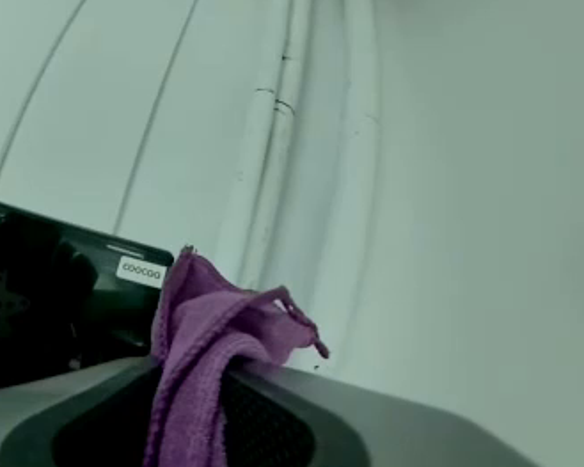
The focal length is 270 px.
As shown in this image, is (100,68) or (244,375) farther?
(100,68)

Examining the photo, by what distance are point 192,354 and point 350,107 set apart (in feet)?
2.173

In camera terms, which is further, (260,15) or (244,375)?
(260,15)

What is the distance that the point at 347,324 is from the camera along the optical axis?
0.535 m

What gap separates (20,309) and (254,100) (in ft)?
1.666

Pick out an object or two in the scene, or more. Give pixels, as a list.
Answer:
- cloth (190,427)

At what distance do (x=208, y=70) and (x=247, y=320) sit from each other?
2.073ft

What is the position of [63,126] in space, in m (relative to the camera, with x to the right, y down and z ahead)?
(-0.463, -0.232, 0.396)

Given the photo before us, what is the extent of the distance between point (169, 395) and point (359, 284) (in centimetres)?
51.1

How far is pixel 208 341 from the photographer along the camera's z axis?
9.2 centimetres

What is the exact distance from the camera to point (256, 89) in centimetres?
48.9

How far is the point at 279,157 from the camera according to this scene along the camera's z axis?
514mm

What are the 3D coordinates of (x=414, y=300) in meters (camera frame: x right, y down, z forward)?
(0.263, 0.139, 0.587)

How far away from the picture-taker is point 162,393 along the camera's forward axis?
0.081 m

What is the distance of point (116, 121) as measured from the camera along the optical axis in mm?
450

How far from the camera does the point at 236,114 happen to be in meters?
0.571

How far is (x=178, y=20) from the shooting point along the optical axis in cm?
52.8

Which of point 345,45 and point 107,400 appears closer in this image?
point 107,400
